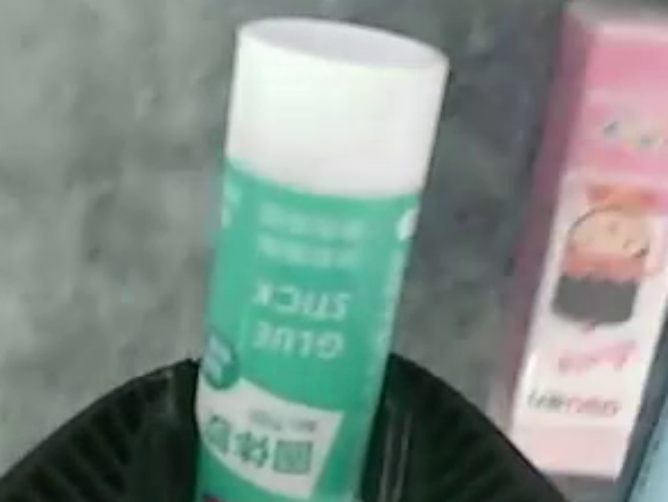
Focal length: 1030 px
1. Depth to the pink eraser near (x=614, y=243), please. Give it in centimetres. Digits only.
12.2
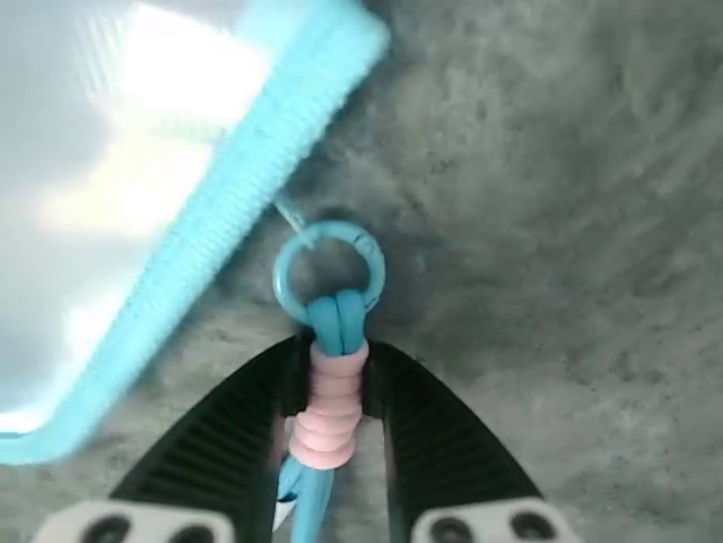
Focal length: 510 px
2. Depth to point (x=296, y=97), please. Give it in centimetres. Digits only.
9.9
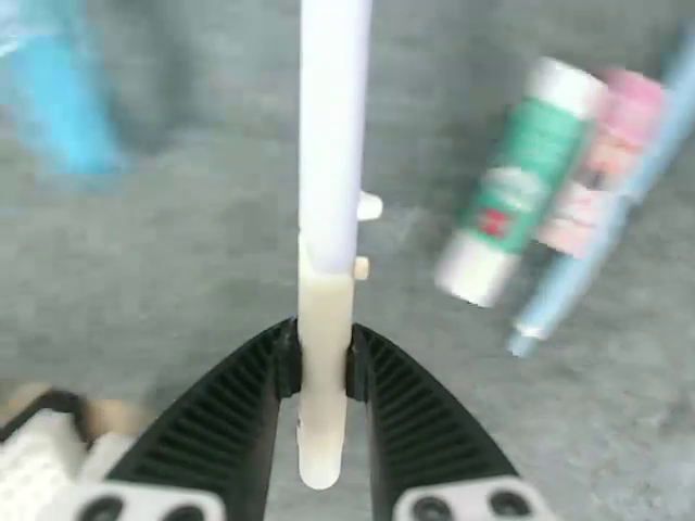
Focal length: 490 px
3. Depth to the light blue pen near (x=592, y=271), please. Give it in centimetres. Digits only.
19.3
